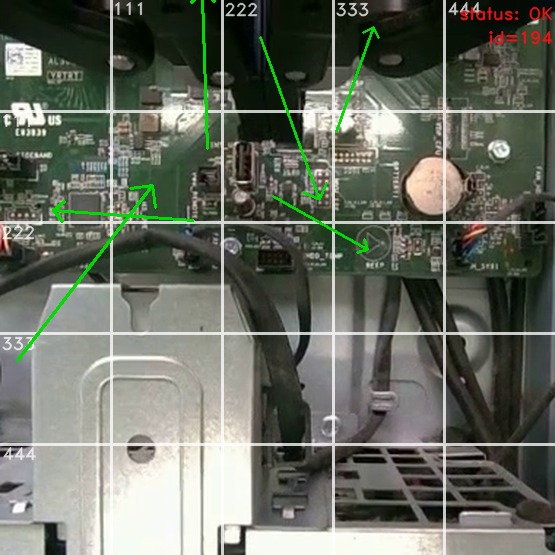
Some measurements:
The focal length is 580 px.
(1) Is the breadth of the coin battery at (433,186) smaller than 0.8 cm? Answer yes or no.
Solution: no
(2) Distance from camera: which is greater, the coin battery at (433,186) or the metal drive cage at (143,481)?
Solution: the coin battery
